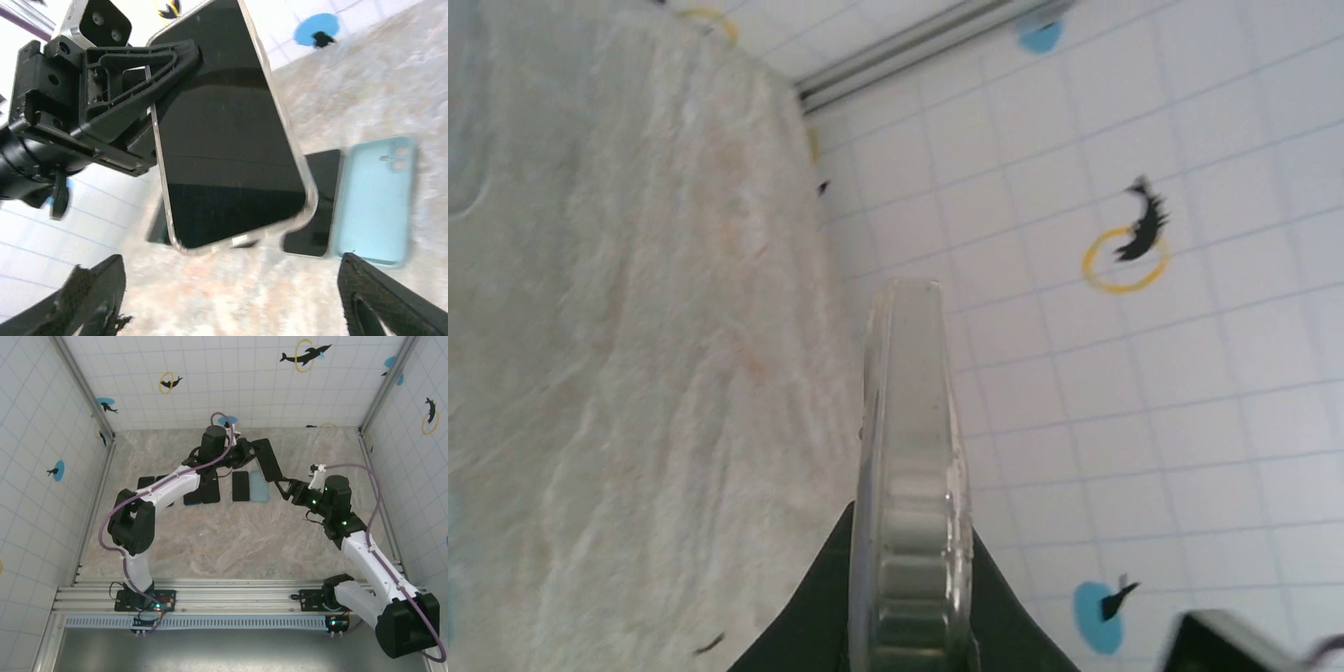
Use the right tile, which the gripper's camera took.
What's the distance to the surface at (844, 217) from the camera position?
Approximately 0.685 metres.
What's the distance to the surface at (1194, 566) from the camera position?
Approximately 0.566 metres.
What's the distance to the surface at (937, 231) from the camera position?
Approximately 0.640 metres.
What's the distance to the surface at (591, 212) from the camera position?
Approximately 0.343 metres.
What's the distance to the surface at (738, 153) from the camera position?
Approximately 0.496 metres.
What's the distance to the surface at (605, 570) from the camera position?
Approximately 0.303 metres.
